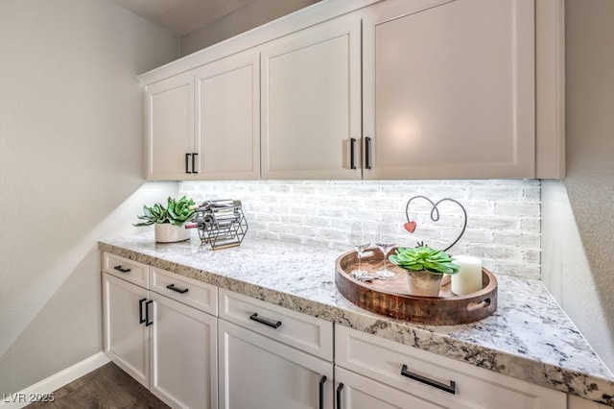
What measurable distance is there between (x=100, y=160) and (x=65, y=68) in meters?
0.62

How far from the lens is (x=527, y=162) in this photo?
0.97 metres

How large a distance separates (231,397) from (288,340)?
1.60 ft

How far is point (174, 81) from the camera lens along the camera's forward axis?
2037 millimetres

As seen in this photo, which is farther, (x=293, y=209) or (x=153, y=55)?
(x=153, y=55)

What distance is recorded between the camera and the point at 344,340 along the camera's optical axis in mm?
948

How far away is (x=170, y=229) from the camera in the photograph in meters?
1.92

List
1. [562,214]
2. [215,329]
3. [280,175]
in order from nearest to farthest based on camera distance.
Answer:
[562,214]
[215,329]
[280,175]

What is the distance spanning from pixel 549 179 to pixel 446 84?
0.51m

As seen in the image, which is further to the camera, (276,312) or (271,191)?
(271,191)

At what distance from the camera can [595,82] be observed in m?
0.76

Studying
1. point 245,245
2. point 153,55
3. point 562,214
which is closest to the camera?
point 562,214

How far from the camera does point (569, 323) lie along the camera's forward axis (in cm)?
84

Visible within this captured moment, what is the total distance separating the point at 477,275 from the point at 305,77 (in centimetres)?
118

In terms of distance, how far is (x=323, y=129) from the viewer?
4.56 feet

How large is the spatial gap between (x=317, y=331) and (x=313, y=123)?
97cm

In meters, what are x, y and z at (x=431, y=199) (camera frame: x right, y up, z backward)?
(0.64, 0.03, -1.44)

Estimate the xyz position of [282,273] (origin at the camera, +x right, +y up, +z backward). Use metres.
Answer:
(-0.12, -0.32, -1.31)

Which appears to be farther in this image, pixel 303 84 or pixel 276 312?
pixel 303 84

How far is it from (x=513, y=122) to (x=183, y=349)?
180 cm

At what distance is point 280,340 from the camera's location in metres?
1.10

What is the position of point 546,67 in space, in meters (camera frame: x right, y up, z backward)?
(0.81, 0.46, -0.94)

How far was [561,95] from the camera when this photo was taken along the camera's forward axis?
3.01 feet
